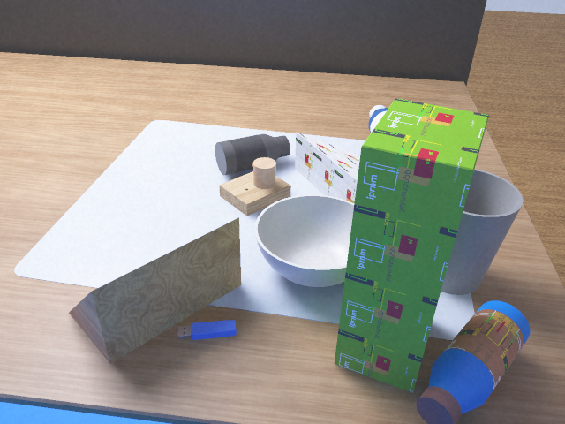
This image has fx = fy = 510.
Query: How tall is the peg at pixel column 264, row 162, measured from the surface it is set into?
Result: 3.0cm
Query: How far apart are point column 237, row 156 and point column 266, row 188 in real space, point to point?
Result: 7.0cm
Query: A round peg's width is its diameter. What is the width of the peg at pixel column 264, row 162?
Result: 2.9cm
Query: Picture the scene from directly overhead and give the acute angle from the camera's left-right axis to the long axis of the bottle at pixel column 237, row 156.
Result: 26°
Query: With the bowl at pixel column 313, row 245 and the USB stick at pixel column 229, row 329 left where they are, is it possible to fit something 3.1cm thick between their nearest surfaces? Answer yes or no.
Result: yes
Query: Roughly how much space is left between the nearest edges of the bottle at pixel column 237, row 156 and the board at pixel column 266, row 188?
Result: 1.3cm
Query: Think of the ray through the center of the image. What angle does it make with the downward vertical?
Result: 55°
